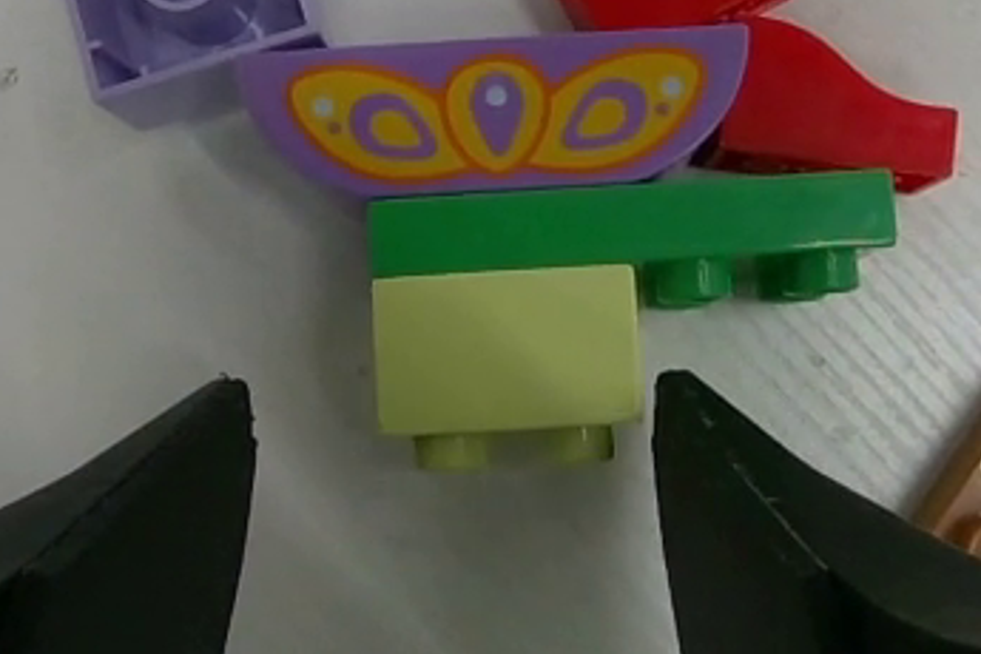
To put the green brick @ (698, 234) where the pale yellow-green brick @ (481, 348) is, should it go right or left in the photo?
Answer: left
Considering only the image's vertical axis, to reach the green brick @ (698, 234), which way does the pale yellow-green brick @ (481, 348) need to move?
Answer: up
